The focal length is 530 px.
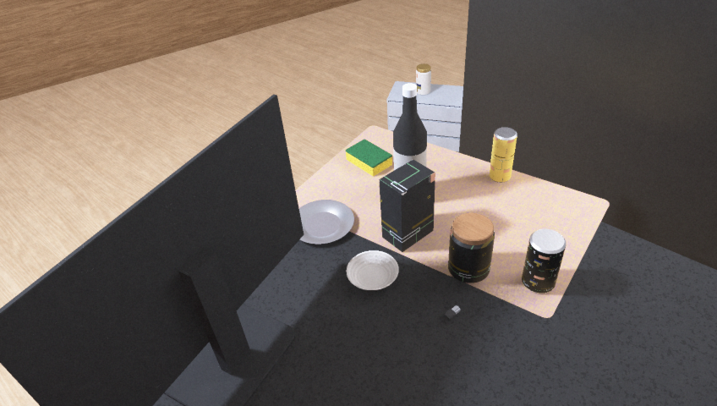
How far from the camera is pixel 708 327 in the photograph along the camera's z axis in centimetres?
97.6

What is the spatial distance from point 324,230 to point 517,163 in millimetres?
781

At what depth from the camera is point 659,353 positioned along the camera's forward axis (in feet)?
3.10

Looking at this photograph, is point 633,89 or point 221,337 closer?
point 221,337

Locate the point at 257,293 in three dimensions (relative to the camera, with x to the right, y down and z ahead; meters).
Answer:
(-0.211, 0.190, 1.110)

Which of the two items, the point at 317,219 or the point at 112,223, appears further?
the point at 317,219

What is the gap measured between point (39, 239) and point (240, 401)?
2048 mm

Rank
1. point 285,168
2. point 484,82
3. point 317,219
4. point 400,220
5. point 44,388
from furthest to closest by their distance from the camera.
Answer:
1. point 484,82
2. point 317,219
3. point 400,220
4. point 285,168
5. point 44,388

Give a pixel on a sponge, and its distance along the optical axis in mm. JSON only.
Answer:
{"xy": [369, 157], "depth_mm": 1385}

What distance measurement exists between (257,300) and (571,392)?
24.15 inches

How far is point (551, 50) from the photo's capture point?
56.01 inches

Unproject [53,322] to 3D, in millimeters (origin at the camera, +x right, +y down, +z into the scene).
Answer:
(-361, 142, 630)

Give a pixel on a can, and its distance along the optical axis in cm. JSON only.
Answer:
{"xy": [502, 154], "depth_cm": 126.5}

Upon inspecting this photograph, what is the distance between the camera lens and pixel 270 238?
0.99 metres

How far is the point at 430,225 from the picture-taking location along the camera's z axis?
1.19m

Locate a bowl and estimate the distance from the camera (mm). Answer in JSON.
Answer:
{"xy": [372, 270], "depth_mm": 1132}

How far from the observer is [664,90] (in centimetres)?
128.4

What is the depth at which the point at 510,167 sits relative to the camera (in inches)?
50.99

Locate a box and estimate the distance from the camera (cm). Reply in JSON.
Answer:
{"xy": [407, 204], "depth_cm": 109.0}

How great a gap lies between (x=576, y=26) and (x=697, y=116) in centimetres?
36.0

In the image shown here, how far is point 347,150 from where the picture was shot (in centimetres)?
141.8
